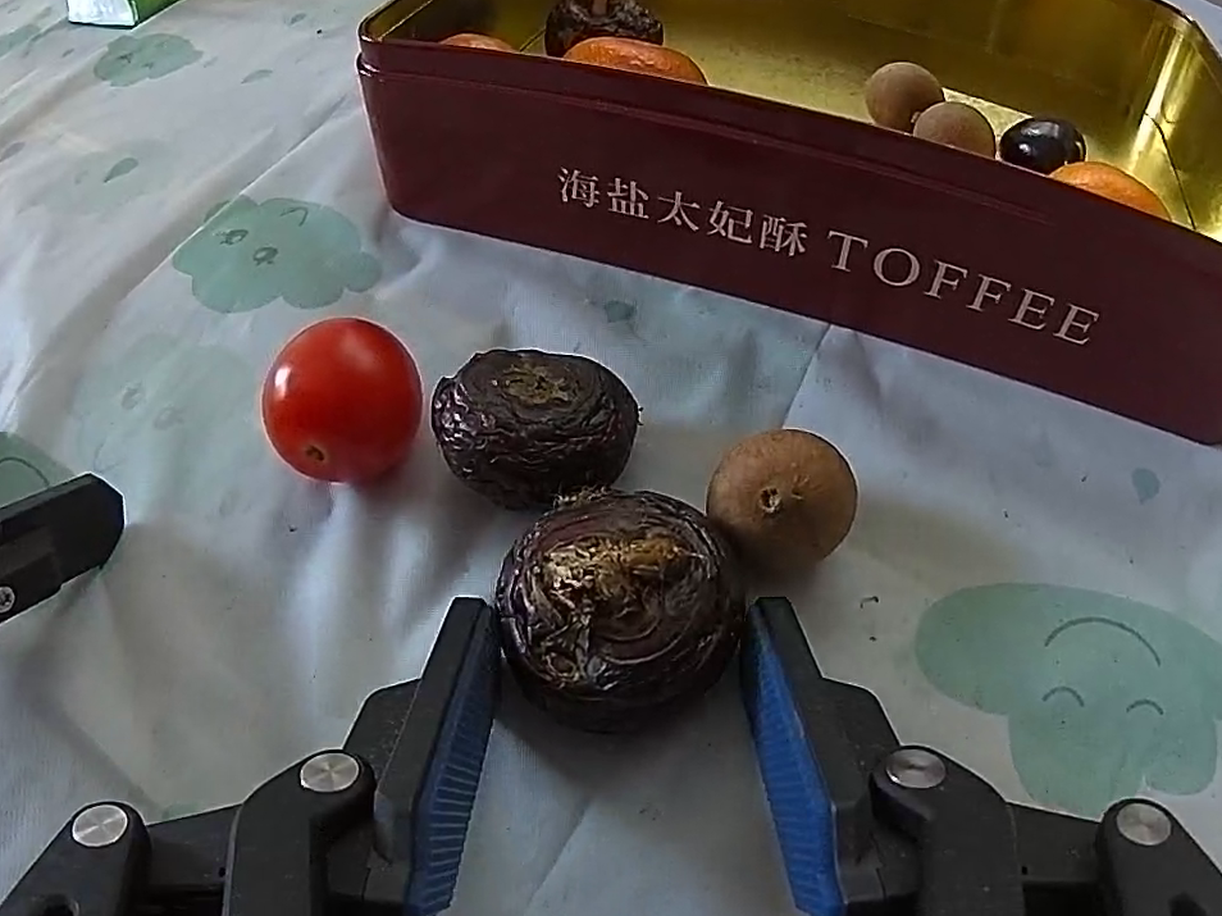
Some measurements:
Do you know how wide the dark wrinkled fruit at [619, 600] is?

0.036 metres

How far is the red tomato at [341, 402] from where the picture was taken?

0.132 metres

